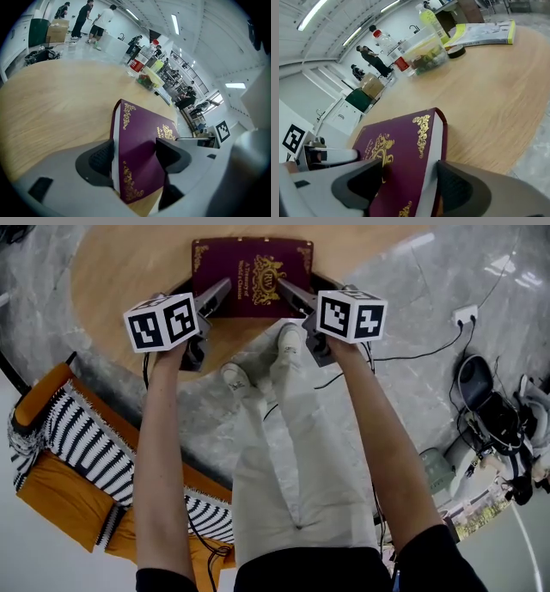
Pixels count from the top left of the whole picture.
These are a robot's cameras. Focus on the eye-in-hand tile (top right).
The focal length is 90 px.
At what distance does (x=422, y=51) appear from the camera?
0.246 metres

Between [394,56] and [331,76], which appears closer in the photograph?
[394,56]

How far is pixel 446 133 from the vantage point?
12.3 cm

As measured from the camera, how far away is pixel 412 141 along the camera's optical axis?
9.1 cm

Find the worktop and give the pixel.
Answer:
(500, 103)

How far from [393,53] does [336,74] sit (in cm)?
452.7

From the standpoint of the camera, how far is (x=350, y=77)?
13.458ft

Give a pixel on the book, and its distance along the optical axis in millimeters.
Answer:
(396, 157), 89 millimeters

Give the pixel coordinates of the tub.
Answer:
(425, 55)

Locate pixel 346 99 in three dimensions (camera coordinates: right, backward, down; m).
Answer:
(-1.743, -1.975, -0.248)

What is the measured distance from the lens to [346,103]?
1743 millimetres

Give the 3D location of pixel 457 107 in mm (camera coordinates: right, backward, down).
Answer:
(72, -141, -2)

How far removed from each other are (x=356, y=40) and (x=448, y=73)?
19.471 feet

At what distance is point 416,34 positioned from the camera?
1.868 m

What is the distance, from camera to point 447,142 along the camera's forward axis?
116 millimetres

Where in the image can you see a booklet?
(482, 33)

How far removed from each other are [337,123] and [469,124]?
1.726 metres

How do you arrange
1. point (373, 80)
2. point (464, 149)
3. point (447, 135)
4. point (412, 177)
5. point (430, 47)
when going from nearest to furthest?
point (412, 177)
point (464, 149)
point (447, 135)
point (430, 47)
point (373, 80)

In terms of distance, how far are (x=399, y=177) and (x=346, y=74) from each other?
5.418m

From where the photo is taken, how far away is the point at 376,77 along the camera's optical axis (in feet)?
8.322
